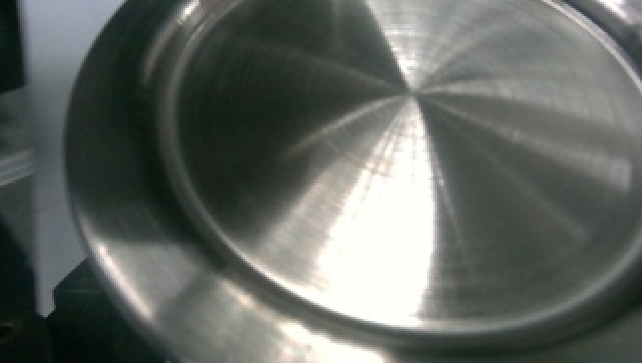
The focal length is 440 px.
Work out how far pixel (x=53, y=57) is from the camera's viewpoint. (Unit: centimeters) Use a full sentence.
In this image, the depth of pixel (x=53, y=57) is roughly 30.0 centimeters.
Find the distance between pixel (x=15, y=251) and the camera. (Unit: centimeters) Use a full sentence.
From the viewpoint of this photo, pixel (x=15, y=251) is 21.0 centimeters away.
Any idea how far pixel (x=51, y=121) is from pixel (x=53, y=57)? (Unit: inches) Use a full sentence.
In the real scene, pixel (x=51, y=121) and pixel (x=53, y=57) are separated by 2.5 inches, point to point.
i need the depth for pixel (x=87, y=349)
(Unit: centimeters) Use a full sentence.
The depth of pixel (x=87, y=349) is 6.6 centimeters.
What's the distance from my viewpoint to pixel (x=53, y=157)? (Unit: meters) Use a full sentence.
From the lens, pixel (x=53, y=157) is about 0.246 meters away.
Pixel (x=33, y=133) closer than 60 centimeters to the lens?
Yes
